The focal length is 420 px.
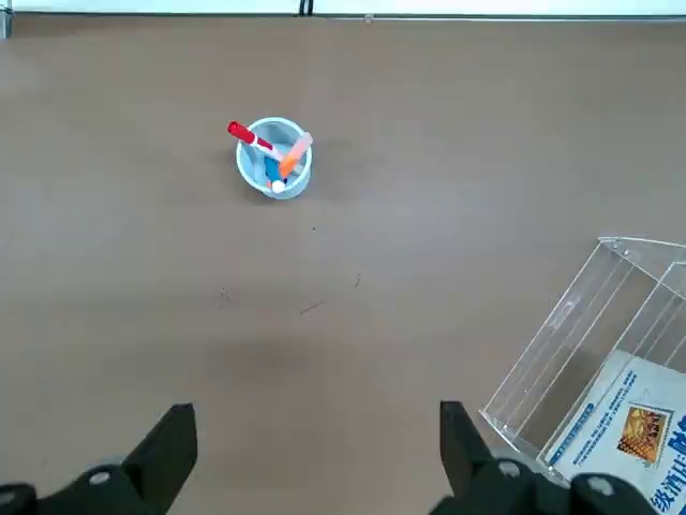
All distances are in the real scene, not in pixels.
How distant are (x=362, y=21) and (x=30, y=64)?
47.8cm

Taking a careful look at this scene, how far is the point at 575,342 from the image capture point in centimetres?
60.6

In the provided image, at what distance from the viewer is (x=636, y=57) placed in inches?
23.60

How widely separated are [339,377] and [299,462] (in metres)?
0.140

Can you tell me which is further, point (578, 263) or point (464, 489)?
point (578, 263)

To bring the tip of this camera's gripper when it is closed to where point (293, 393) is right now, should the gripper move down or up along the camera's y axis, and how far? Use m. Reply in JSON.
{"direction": "down", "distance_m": 0.140}

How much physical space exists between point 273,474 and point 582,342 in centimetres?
49.3

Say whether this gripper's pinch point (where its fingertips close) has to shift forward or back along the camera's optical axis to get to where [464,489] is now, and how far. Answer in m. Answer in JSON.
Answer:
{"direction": "back", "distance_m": 0.050}

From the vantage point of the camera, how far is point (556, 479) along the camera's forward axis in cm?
49.3

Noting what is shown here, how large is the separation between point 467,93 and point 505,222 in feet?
0.636

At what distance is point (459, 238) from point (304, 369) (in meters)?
0.293

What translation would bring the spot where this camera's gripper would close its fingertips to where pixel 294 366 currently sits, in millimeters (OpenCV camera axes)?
(-64, 101, 446)

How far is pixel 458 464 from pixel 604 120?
0.652 m

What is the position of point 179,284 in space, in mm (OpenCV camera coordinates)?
(-238, 37, 597)

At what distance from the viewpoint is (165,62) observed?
0.590 metres

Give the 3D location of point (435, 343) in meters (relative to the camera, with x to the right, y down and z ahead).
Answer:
(0.133, 0.123, 0.604)

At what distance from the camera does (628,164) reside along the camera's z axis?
0.603 meters

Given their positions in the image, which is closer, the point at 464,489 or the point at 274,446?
the point at 464,489

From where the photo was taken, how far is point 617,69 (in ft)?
1.967

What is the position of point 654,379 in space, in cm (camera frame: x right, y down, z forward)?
(34.6, 13.4, 46.0)

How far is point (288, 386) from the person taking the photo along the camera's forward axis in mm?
603

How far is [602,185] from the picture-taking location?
0.603 metres

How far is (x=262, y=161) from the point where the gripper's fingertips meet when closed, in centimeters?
44.2

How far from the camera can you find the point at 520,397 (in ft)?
1.990
